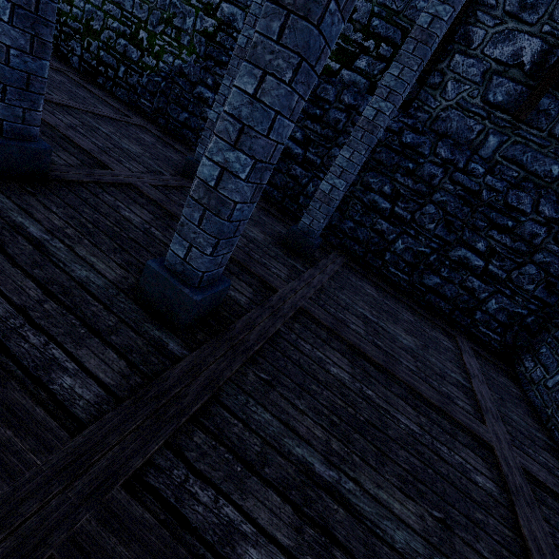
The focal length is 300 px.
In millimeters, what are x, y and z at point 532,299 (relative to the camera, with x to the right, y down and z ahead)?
(5040, 406, 6009)

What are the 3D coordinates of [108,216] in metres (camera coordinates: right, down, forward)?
(-1.91, -0.71, 3.42)

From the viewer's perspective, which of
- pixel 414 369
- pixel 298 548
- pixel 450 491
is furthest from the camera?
pixel 414 369

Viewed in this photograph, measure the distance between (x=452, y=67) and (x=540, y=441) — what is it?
6632 millimetres

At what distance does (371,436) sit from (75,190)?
4030 millimetres

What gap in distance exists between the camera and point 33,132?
10.1ft

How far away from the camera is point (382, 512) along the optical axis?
203 cm

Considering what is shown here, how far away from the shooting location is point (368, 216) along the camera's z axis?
6.80m

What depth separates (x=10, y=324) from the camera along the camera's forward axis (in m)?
1.85

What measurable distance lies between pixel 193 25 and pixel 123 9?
7.91ft

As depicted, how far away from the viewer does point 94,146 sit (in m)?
4.84

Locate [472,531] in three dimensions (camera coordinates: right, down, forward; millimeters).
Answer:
(1462, 1906, 2269)

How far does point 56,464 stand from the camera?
4.55 ft

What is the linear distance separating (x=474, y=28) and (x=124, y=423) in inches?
322

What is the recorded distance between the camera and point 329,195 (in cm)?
504

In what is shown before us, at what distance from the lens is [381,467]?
2354 mm

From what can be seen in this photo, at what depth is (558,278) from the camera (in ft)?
19.1

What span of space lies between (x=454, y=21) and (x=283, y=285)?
5987 mm

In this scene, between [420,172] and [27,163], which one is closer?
[27,163]

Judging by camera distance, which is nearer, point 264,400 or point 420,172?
point 264,400

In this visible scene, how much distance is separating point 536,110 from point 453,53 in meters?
1.89

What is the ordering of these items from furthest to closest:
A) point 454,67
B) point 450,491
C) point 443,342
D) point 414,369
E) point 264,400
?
point 454,67 → point 443,342 → point 414,369 → point 450,491 → point 264,400

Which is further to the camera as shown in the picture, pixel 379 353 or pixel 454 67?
pixel 454 67
